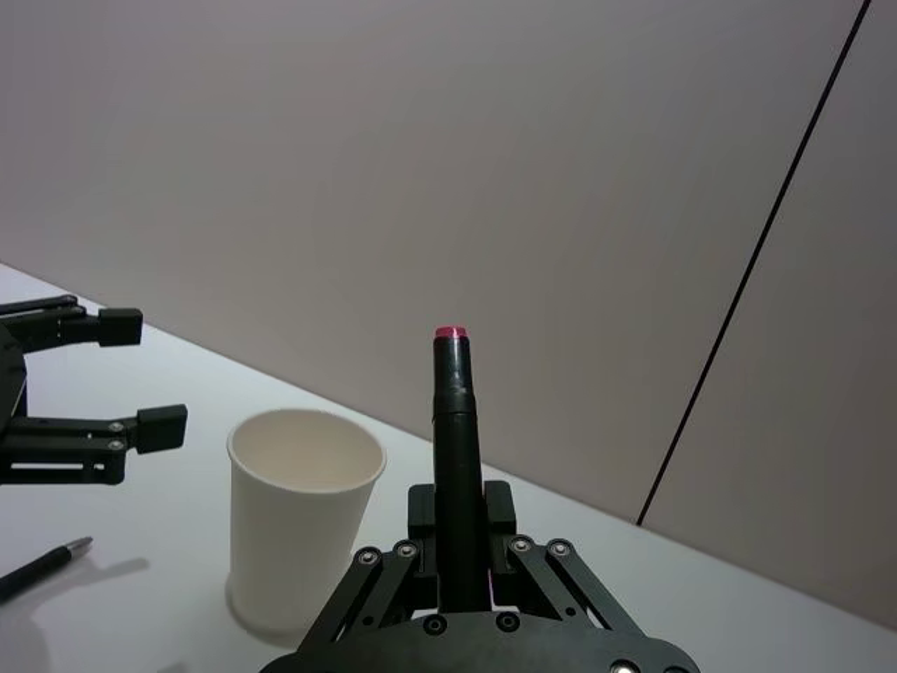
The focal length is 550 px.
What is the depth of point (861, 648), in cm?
43.7
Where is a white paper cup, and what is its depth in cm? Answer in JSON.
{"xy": [304, 523], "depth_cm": 27.9}
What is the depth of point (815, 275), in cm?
42.3
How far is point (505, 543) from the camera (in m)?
0.14
